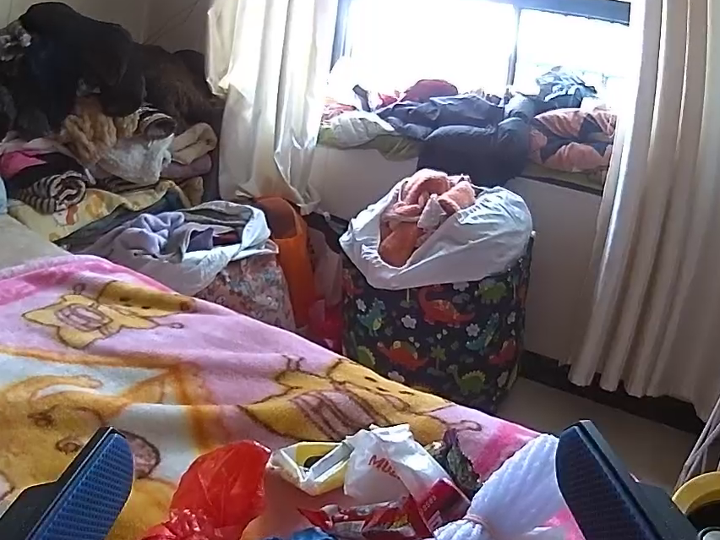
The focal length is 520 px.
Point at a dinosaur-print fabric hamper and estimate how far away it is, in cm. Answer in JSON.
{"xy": [448, 340], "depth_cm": 128.4}
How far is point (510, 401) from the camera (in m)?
1.478
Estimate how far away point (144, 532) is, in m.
0.268
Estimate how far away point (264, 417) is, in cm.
44.3
